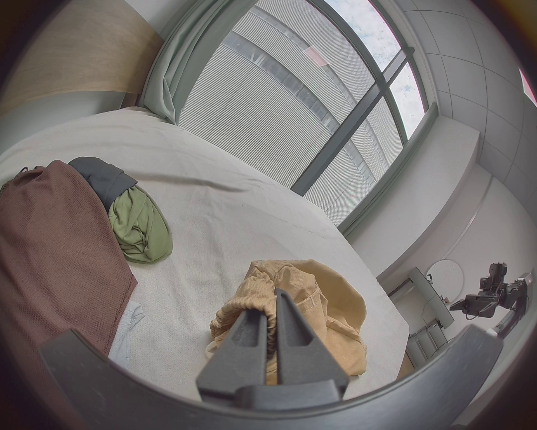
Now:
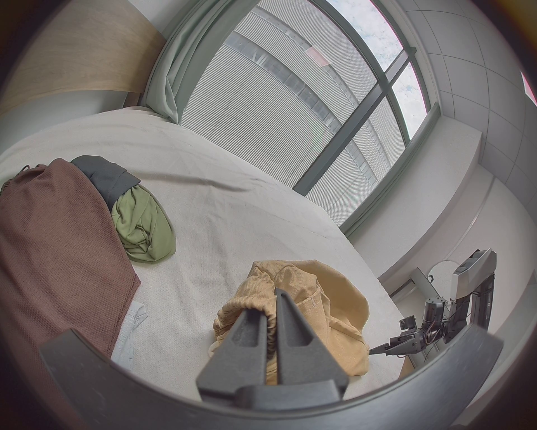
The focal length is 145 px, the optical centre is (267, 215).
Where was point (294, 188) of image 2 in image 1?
[291, 188]
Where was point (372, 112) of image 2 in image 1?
[370, 111]
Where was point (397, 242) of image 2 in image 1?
[395, 242]
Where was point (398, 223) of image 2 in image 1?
[396, 222]
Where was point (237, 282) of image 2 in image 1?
[234, 282]
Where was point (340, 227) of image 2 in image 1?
[338, 226]
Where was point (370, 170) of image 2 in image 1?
[368, 170]
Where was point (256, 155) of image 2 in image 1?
[254, 155]
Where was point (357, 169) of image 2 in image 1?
[355, 169]
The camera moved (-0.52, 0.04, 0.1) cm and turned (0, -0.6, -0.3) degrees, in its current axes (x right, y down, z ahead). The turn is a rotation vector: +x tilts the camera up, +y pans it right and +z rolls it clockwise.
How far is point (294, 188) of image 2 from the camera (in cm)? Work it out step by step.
In image 1: (291, 188)
Lens distortion: small
Corrected for the turn = (291, 188) rotated by (0, 0.6, 0.3) degrees = (293, 188)
Disparity in x = 293 - 294 = -1 px, too small to triangulate
Depth by eye ~ 154.0 cm
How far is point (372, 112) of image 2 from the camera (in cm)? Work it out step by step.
In image 1: (370, 111)
Lens distortion: too large to triangulate
Depth by eye ~ 106.7 cm
